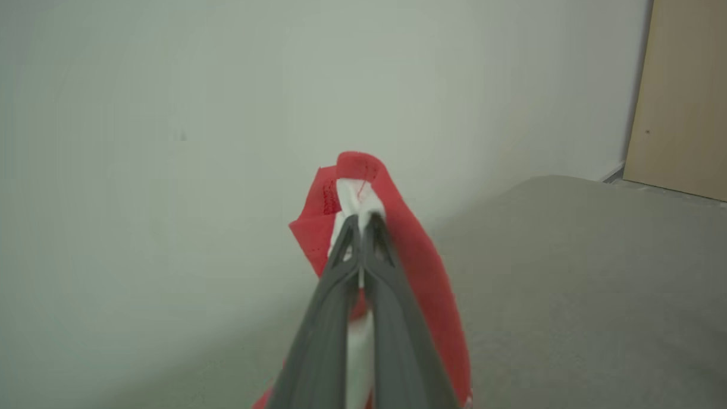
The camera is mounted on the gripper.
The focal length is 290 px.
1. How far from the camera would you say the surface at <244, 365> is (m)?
0.348 m
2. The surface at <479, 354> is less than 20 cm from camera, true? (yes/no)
no
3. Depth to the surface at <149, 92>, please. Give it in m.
0.378 m
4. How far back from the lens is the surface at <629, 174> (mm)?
1158 mm
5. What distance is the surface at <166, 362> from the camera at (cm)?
45.9 cm
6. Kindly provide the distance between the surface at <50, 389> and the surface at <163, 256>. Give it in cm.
25.9 cm
